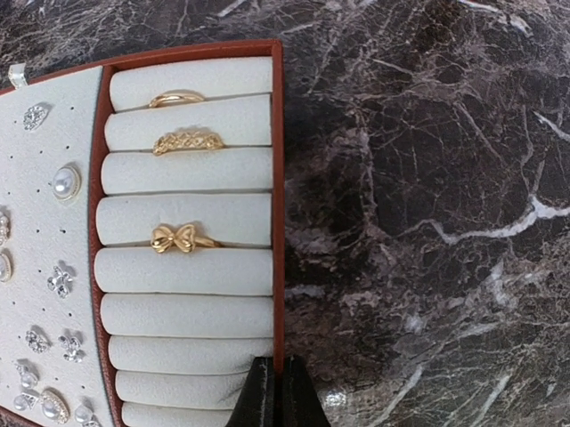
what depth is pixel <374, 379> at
about 105 mm

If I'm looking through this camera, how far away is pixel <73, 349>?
about 88 mm

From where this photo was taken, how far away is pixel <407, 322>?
about 105 mm

